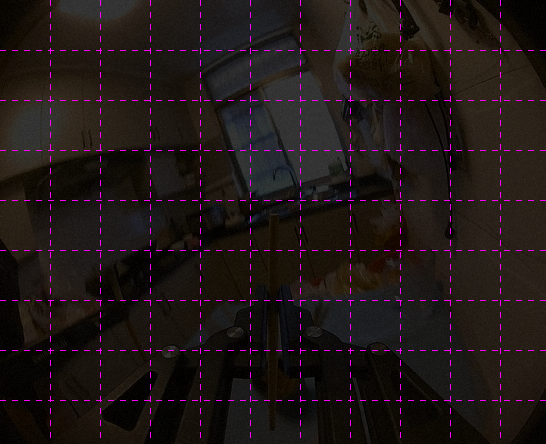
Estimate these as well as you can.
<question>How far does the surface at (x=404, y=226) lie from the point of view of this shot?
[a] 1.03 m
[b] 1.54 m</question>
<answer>a</answer>
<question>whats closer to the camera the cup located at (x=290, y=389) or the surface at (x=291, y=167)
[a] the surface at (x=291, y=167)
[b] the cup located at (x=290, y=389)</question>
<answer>b</answer>
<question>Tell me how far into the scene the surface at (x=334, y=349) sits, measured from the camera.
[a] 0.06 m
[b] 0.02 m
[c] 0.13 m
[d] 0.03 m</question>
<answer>a</answer>
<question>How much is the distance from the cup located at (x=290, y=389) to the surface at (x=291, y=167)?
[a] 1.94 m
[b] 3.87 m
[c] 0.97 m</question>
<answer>a</answer>
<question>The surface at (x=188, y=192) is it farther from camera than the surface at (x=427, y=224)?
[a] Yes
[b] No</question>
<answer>a</answer>
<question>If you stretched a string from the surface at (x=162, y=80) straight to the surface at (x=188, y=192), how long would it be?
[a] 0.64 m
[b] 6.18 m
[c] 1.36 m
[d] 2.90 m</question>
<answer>c</answer>
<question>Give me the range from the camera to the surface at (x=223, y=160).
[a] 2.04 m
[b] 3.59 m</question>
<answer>a</answer>
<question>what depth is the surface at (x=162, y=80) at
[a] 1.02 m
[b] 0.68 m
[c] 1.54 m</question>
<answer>c</answer>
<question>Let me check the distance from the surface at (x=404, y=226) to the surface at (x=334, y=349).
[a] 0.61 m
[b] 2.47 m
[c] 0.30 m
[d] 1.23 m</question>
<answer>d</answer>
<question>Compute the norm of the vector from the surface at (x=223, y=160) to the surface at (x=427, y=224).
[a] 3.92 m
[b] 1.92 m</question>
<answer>b</answer>
